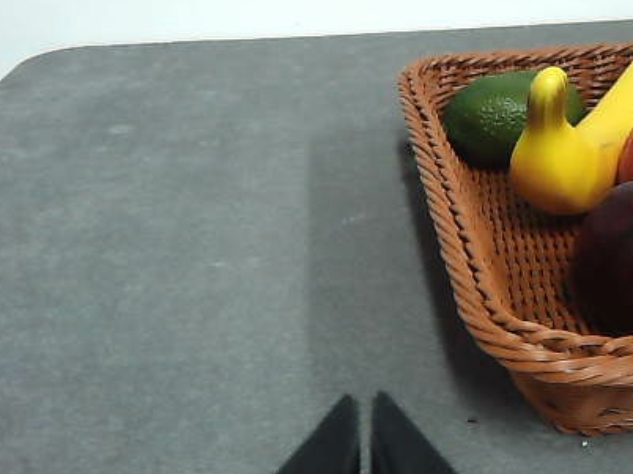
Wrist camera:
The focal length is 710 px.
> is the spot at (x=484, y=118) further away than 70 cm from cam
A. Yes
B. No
B
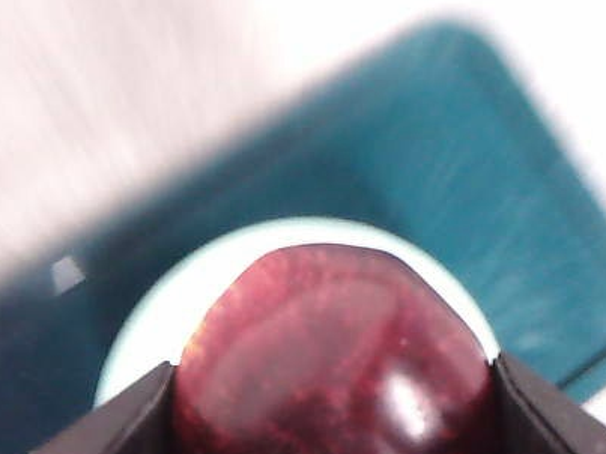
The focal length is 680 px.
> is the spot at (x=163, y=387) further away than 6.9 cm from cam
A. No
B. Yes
B
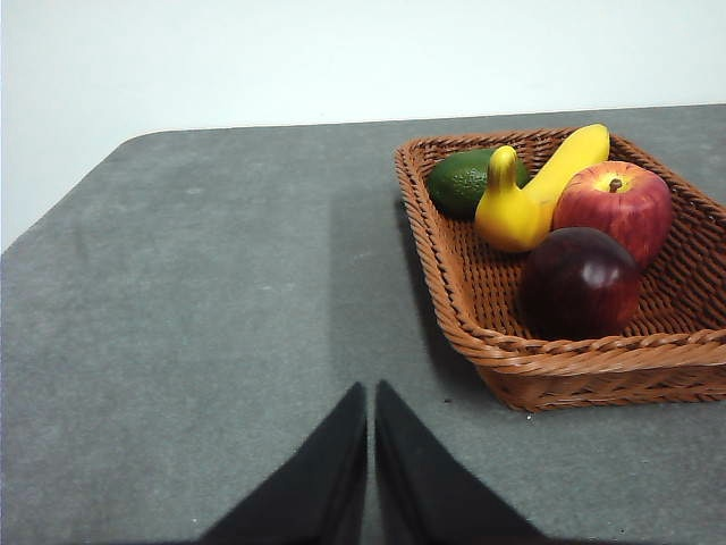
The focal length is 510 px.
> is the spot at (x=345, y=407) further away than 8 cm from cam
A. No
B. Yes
B
